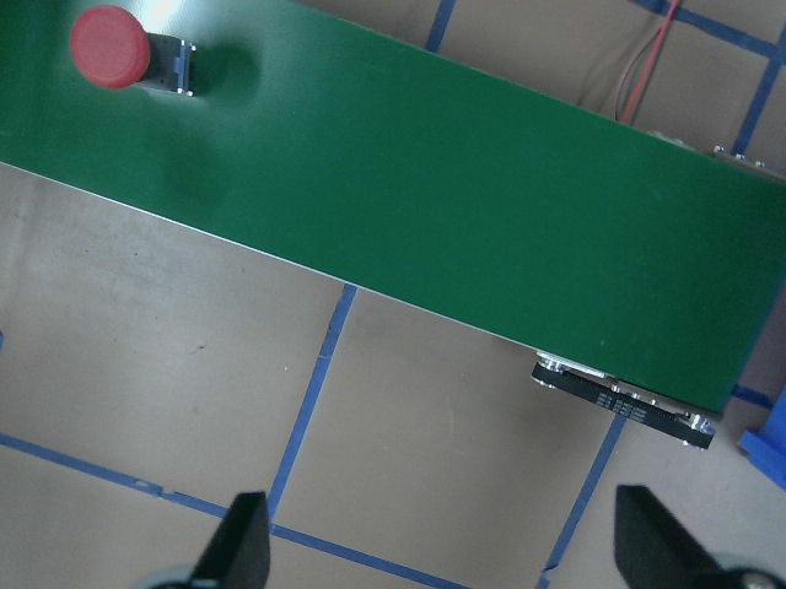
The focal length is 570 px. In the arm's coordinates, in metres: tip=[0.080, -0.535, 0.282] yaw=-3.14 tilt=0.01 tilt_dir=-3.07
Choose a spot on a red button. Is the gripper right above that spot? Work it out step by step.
Red button: pixel (111, 48)
Going straight down, the gripper lands at: (410, 328)
Offset right in the picture: about -0.153 m
Offset up in the picture: about 0.170 m
Picture right, in the arm's axes = (cos(yaw), sin(yaw)) = (cos(-3.14), sin(-3.14)) = (-1.000, -0.002)
Picture up, in the arm's axes = (-sin(yaw), cos(yaw)) = (0.002, -1.000)
Move = offset right * picture right + offset up * picture up = -0.153 * (-1.000, -0.002) + 0.170 * (0.002, -1.000) = (0.153, -0.170) m
New position = tip + move = (0.080, -0.535) + (0.153, -0.170) = (0.233, -0.705) m
Distance to move = sqrt(0.153^2 + (-0.170)^2) = 0.229 m
Lined up (within 0.02 m)? 0.229 >= 0.02, so no
